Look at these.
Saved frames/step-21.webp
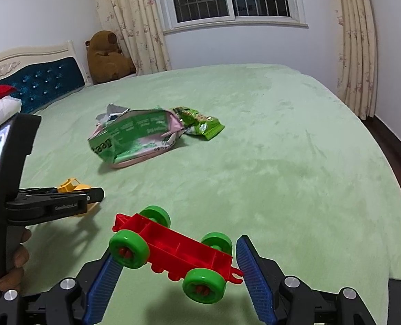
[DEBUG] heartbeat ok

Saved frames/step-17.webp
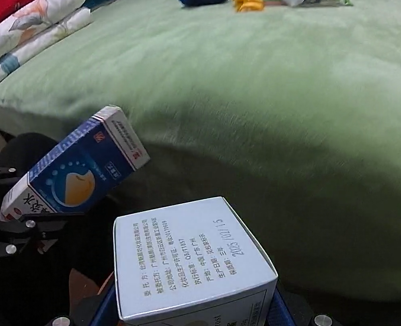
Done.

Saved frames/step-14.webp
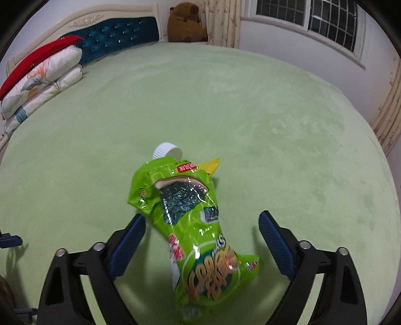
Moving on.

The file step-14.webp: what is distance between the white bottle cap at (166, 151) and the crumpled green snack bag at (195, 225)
0.079 metres.
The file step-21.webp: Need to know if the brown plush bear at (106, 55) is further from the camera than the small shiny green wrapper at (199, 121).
Yes.
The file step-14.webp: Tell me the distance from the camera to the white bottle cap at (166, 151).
0.143 metres.
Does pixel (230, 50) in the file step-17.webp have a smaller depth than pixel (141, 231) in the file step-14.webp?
No.
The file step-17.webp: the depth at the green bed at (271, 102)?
0.137 metres.
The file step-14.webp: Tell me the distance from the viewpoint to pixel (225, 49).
0.905 metres.
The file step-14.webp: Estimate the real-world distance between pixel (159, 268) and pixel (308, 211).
0.160 metres.
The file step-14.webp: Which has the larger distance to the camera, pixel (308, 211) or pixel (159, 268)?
Pixel (308, 211).
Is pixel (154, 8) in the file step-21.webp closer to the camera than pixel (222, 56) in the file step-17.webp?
No.
